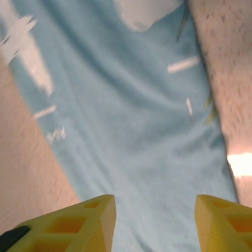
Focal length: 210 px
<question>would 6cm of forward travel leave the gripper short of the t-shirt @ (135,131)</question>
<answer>Yes.</answer>
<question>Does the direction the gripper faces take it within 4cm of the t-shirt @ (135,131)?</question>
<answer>Yes.</answer>
